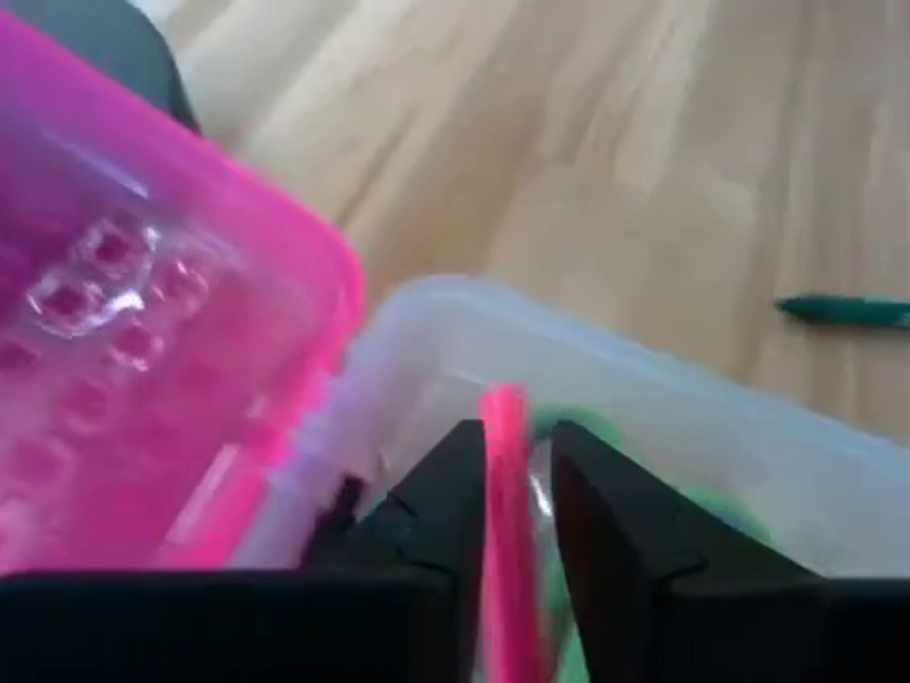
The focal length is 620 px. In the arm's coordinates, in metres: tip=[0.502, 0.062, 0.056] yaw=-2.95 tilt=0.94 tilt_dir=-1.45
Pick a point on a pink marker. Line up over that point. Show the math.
Pink marker: pixel (505, 513)
Where the gripper would land: (497, 533)
Gap right in the picture ≈ -0.005 m
Gap up in the picture ≈ -0.011 m, after correcting for the viewing angle (in raw pixels, the point is above the landing spot)
Picture right, in the arm's axes = (cos(yaw), sin(yaw)) = (cos(-2.95), sin(-2.95)) = (-0.982, -0.190)
Picture up, in the arm's axes = (-sin(yaw), cos(yaw)) = (0.190, -0.982)
Move = gap right · picture right + gap up · picture up = -0.005 · (-0.982, -0.190) + (-0.011) · (0.190, -0.982) = (0.003, 0.012) m
New position = tip + move = (0.502, 0.062) + (0.003, 0.012) = (0.505, 0.074) m
Distance to move = √(0.003² + 0.012²) = 0.012 m
Lined up to begin with (within 0.02 m)? 0.012 < 0.02, so yes
